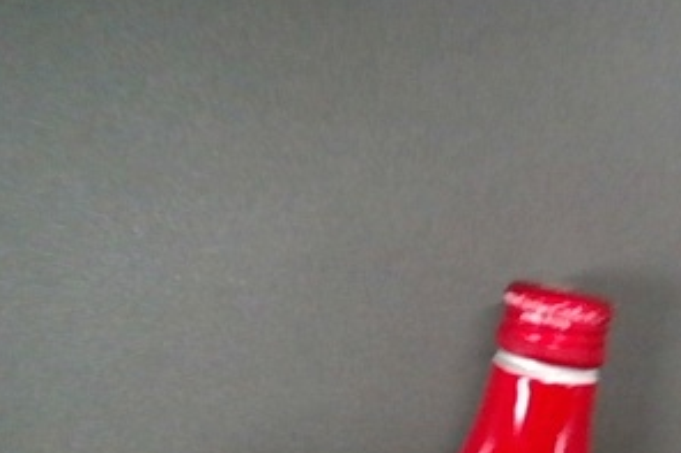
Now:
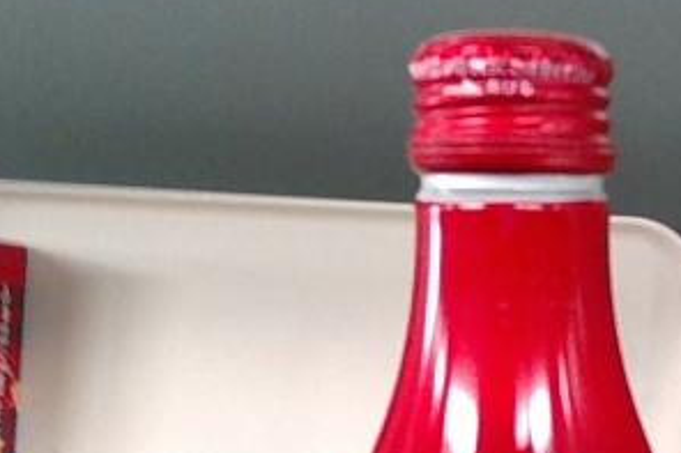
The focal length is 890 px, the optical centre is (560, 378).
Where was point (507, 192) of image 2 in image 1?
moved
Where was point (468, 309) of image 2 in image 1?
moved
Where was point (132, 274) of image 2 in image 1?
out of view
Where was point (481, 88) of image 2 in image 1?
moved
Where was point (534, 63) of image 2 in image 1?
moved
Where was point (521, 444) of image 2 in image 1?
moved
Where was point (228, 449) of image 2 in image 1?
out of view
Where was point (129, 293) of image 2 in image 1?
out of view
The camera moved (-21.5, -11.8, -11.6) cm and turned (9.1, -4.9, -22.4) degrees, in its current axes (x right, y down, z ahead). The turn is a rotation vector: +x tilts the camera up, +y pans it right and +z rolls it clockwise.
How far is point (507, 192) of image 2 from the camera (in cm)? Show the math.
Same point in image 1: it moved, so can't triangulate
Depth ≈ 10.7 cm
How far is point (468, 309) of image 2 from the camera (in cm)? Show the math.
Same point in image 1: it moved, so can't triangulate
Depth ≈ 10.9 cm
